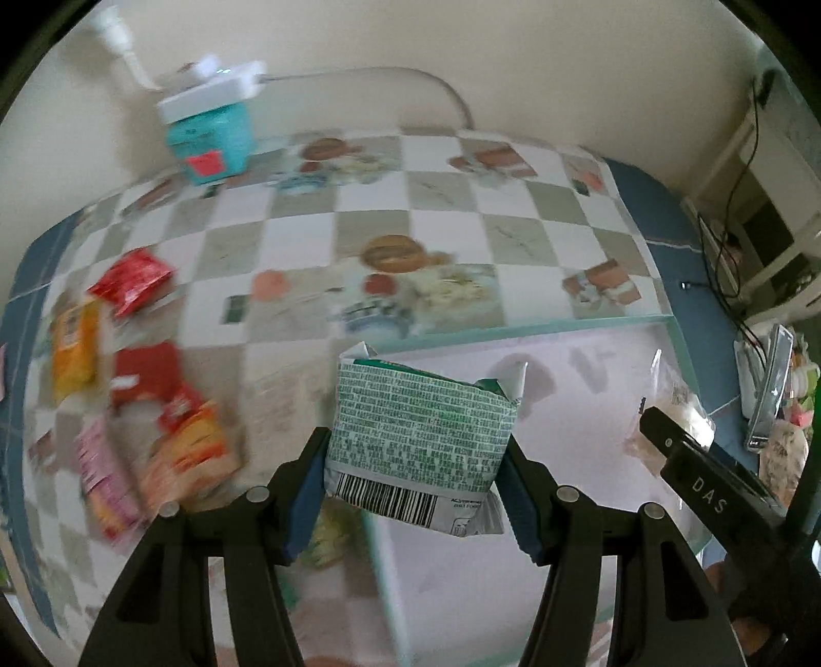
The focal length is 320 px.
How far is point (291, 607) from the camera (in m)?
0.150
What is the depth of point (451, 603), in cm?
15.9
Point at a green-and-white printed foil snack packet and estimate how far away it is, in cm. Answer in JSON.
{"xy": [421, 436], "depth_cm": 9.4}
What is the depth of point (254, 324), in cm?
21.5
